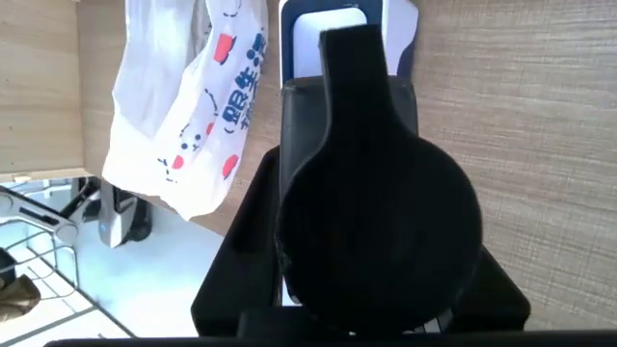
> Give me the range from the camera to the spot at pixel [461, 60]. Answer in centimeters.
23.7
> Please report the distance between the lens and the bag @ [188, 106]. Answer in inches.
10.4
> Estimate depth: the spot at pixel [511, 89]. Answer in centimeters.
22.0
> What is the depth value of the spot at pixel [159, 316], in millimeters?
1809
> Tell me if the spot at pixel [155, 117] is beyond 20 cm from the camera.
yes
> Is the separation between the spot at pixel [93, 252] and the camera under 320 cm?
yes
